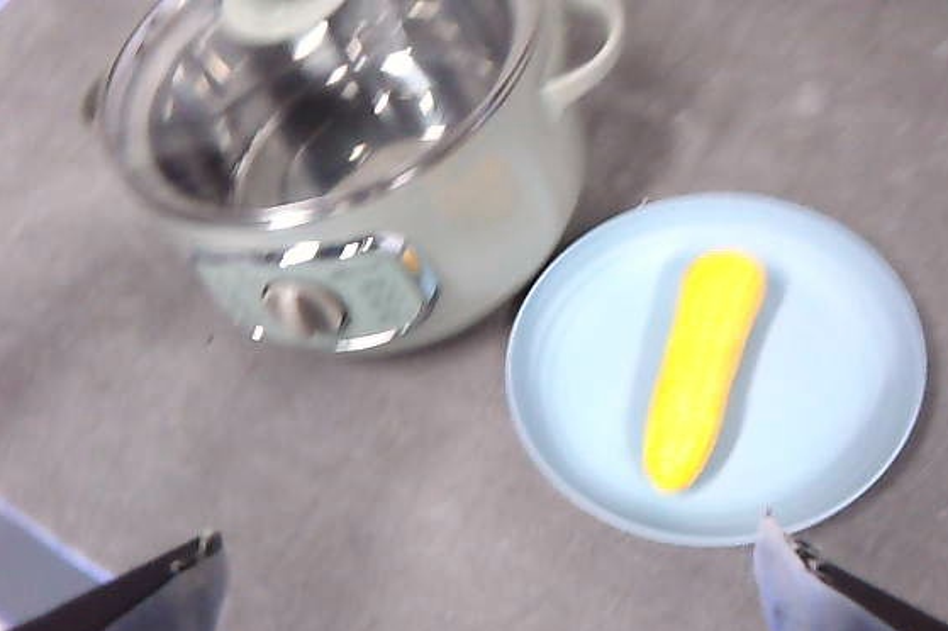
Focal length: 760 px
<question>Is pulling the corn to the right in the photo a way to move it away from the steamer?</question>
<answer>yes</answer>
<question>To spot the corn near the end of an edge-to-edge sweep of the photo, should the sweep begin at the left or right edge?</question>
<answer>left</answer>
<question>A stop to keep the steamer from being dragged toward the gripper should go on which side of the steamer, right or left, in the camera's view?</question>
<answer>right</answer>
